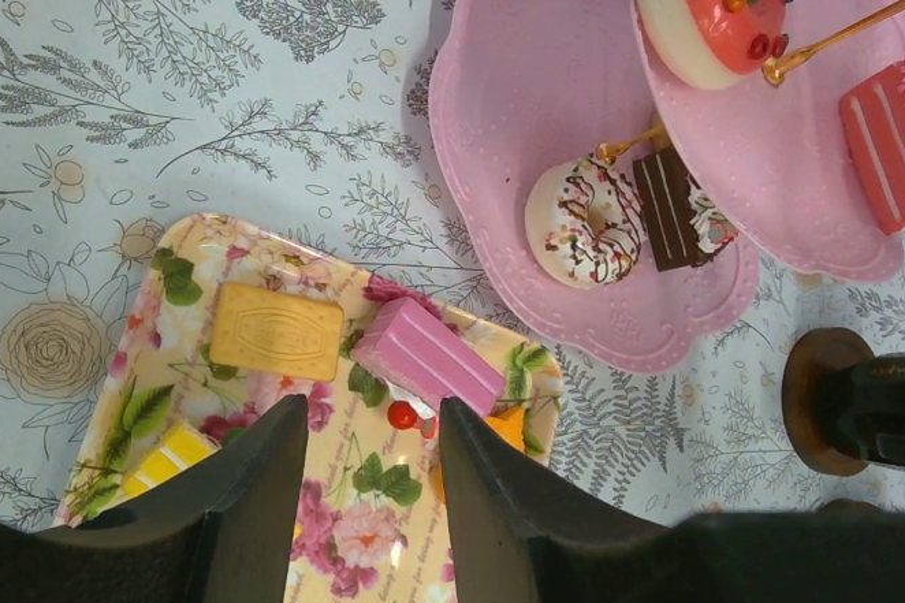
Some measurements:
**Horizontally in the camera view, the space between the donut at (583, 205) and the pink-red cake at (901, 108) lies on which side of the pink-red cake, right or left?**
Left

**Which way, right or left, would the yellow biscuit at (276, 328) travel in the picture if someone kicked it straight away from the donut?**
Left

**Would a rightward swipe starting at the yellow biscuit, as seen by the camera, head toward the pink-red cake?**
Yes

